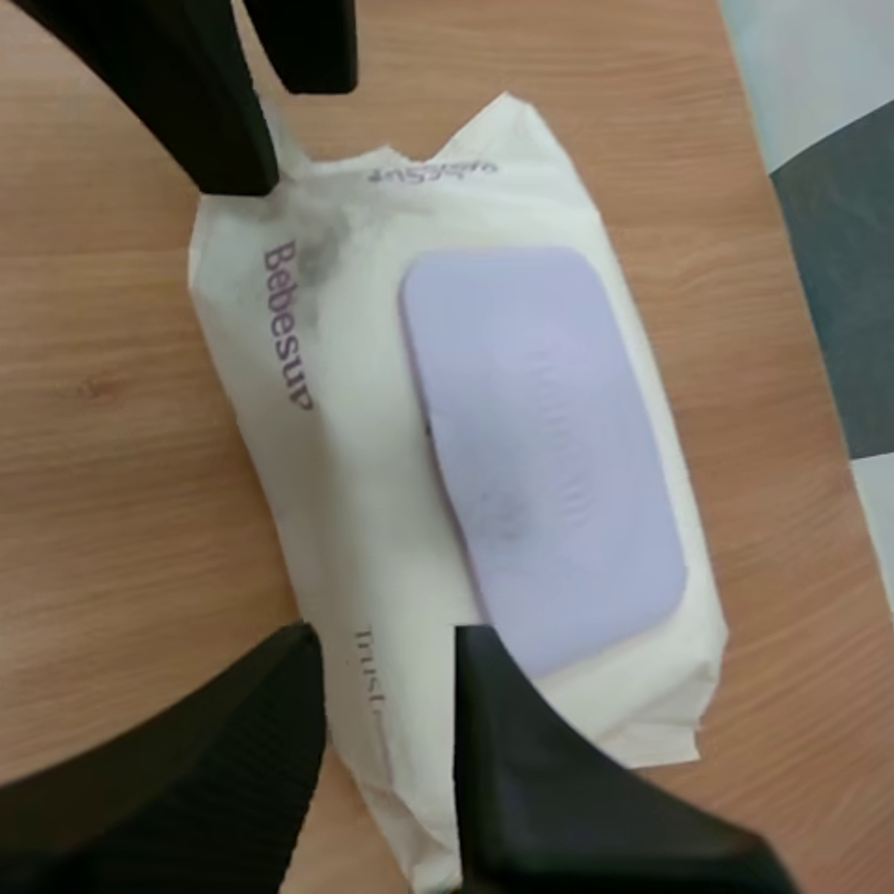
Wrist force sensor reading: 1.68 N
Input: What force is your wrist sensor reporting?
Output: My wrist force sensor reads 1.68 N.
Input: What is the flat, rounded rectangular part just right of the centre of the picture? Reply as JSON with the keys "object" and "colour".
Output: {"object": "lid", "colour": "light purple"}
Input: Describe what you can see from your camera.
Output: A white soft pack with a pale purple lid and the word "Bebesup" printed on it lies on a wood-grain surface. Dark gripper parts reach in from the top left and the bottom of the view. Past the edge of the surface on the right, there are pale and dark grey-green areas.
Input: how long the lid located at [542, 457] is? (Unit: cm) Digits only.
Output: 11.1
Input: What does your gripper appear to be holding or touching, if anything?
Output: A white packet
